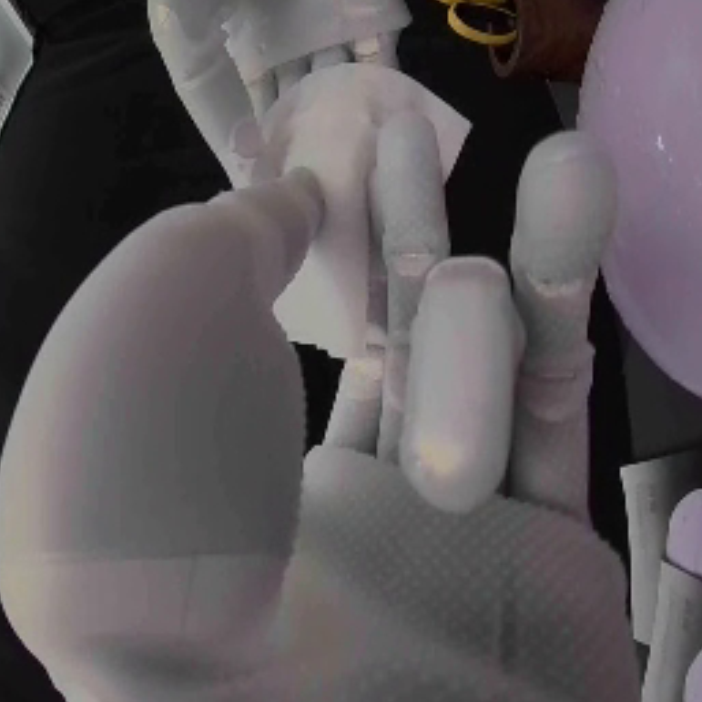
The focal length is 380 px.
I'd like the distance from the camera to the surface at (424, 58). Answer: Estimated at 696 mm.
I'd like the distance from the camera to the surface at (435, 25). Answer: Estimated at 711 mm.
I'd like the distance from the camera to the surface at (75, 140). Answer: Estimated at 739 mm.
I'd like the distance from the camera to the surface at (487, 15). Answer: Estimated at 250 mm.
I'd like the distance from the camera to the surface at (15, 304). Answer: Estimated at 663 mm.
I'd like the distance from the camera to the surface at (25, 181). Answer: Estimated at 725 mm.
